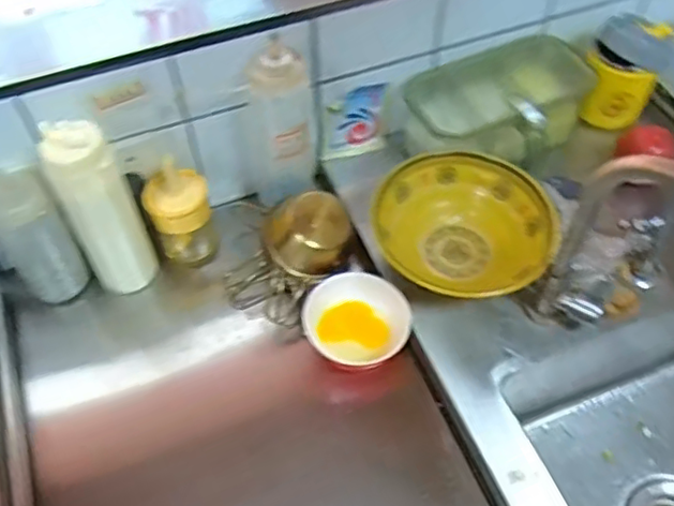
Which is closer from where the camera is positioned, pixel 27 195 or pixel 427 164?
pixel 27 195

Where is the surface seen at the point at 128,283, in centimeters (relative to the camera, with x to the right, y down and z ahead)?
(-24.1, 3.5, 75.2)

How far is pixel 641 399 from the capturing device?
2.753 feet

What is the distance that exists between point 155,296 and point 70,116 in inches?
9.44

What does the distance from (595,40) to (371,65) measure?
0.269m

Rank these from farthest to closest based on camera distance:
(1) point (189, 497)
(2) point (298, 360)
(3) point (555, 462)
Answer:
1. (3) point (555, 462)
2. (2) point (298, 360)
3. (1) point (189, 497)

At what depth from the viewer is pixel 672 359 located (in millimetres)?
864

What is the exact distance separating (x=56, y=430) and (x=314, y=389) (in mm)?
261

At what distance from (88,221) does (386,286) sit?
0.319 meters

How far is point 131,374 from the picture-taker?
805 mm

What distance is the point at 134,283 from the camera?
75.6 centimetres

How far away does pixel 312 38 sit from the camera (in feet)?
2.274

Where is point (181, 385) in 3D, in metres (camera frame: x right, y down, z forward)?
(-0.164, 0.139, 0.689)

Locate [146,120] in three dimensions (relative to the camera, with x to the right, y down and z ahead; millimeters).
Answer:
(-202, -140, 692)

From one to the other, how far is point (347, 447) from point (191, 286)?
0.281m

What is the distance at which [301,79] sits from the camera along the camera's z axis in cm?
67.3

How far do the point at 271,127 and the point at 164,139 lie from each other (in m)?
0.128

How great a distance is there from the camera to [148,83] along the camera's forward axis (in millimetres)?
663

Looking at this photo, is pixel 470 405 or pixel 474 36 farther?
pixel 474 36

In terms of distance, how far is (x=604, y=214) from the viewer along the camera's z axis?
0.783m

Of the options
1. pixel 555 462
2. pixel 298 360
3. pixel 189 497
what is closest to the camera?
pixel 189 497

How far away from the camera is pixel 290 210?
2.303 ft

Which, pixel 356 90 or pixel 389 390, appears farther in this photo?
pixel 356 90
